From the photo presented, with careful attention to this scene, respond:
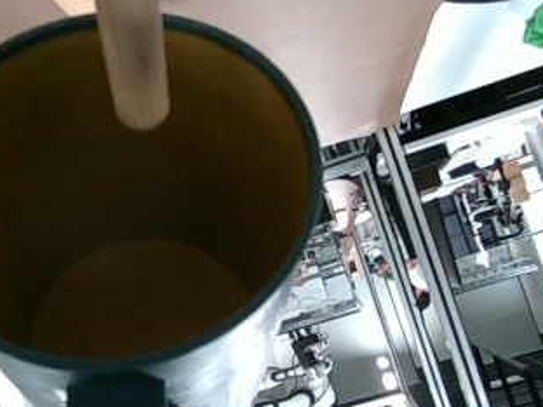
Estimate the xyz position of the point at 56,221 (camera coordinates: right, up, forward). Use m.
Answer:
(-0.059, -0.005, 0.181)

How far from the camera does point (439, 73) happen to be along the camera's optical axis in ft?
4.558

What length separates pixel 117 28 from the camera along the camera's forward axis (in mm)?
139

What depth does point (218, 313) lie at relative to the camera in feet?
0.636

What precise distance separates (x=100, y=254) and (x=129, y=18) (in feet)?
0.274

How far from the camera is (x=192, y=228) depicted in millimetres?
198

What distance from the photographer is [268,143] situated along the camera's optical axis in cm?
15.1

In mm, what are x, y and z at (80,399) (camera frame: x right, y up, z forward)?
(-32, -33, 110)

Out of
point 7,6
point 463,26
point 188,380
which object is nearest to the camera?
point 188,380

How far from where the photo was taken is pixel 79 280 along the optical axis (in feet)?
0.635

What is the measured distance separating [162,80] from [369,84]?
1158mm

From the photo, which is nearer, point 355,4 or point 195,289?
point 195,289

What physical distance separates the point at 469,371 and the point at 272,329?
5.004 feet

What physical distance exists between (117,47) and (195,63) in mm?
18

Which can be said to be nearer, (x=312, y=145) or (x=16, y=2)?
(x=312, y=145)

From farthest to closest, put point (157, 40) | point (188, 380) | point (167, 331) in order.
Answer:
point (167, 331) → point (157, 40) → point (188, 380)

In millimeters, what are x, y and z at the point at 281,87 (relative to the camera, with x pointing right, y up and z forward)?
(2, 23, 136)

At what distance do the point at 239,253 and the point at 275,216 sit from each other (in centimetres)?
3.3

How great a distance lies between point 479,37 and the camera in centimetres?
123.1

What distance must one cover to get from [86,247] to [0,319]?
0.040m

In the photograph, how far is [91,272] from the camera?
0.195 meters

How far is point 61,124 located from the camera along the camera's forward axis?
0.534 ft

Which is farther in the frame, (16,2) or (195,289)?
(16,2)
